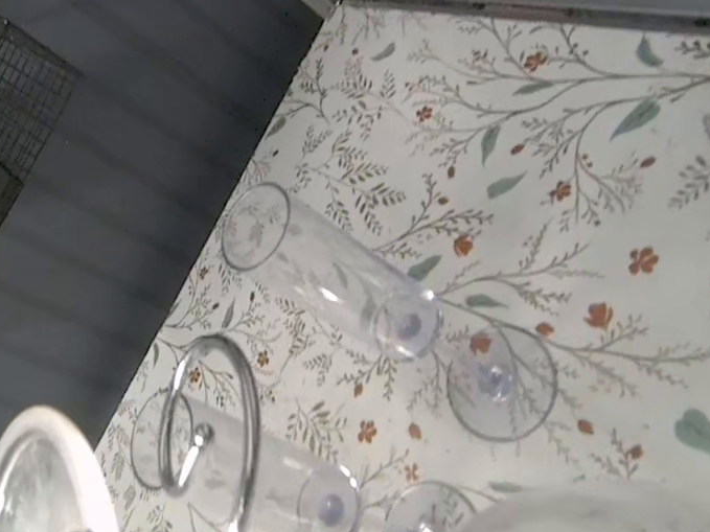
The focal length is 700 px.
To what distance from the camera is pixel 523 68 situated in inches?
24.14

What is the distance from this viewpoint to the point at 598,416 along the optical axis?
0.50m

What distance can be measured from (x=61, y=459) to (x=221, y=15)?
2.349 feet

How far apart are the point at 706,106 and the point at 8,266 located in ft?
1.95

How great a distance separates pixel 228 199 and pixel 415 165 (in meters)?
0.28

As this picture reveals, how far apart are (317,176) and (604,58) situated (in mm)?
254

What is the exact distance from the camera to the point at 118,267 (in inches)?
30.38

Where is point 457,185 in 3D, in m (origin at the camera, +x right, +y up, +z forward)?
(0.072, 0.062, 0.611)

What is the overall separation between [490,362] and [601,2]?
0.27 m

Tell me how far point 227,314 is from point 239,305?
0.02m

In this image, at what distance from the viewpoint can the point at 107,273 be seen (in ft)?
2.51

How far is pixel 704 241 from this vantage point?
1.636 ft

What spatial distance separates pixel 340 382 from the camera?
0.61m

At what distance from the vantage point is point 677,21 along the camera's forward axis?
22.06 inches

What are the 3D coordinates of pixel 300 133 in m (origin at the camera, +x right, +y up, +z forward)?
(-0.059, 0.130, 0.746)

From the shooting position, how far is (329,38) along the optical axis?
0.77 metres

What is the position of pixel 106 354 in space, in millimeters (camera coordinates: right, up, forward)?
(-289, -101, 798)

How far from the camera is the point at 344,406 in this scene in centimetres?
60.1
